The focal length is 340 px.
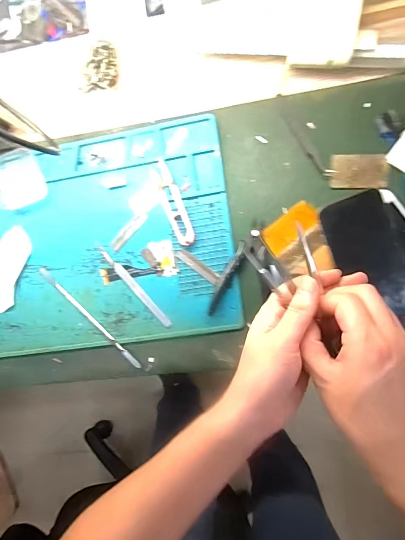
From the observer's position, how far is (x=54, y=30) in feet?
1.382

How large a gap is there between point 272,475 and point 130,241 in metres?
0.579

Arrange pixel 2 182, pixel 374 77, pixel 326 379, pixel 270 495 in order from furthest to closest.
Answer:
pixel 270 495, pixel 2 182, pixel 374 77, pixel 326 379

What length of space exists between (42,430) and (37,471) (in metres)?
0.147

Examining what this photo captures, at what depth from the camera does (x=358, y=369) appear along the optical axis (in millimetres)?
241

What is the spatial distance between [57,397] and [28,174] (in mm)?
1121

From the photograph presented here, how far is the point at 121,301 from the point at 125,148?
18.2 cm

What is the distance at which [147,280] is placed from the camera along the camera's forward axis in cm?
41.2

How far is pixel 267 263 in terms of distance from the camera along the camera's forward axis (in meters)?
0.388

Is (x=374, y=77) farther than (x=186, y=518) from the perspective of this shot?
Yes

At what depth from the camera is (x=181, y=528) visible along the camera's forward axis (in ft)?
0.942

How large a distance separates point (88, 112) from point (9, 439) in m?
1.337

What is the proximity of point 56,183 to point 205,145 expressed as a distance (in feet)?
0.609

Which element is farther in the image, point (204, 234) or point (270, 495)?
point (270, 495)

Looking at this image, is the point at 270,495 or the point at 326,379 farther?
the point at 270,495

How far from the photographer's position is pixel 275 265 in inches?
15.22

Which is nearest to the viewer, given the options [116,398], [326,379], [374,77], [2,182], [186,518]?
[326,379]

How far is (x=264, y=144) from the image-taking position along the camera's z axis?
393 mm

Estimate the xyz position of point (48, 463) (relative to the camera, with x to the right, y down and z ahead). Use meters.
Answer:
(-0.585, 0.739, 1.278)

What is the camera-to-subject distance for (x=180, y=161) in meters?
0.400

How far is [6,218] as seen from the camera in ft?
1.387

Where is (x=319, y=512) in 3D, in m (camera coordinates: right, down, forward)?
(0.219, 0.455, 0.623)

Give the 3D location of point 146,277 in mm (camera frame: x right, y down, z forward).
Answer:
(-68, 9, 412)
